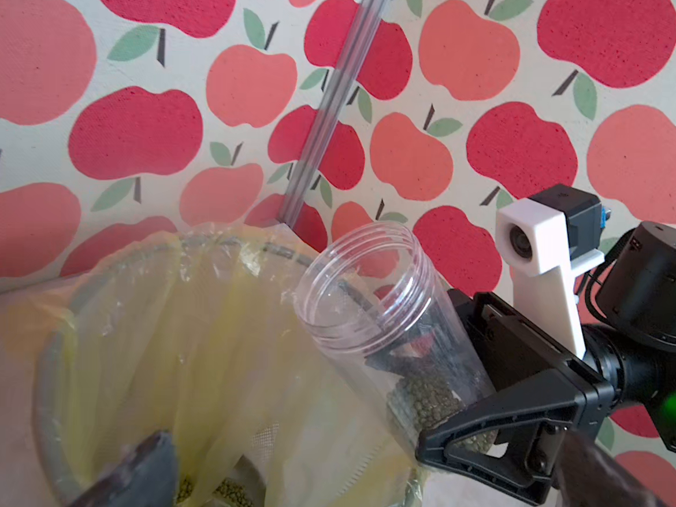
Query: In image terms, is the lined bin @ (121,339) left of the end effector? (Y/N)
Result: Y
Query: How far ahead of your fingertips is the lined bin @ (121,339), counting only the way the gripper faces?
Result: 131mm
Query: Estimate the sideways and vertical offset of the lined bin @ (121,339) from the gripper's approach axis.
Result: 160mm to the left; 85mm down
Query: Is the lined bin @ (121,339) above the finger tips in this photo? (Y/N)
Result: Y
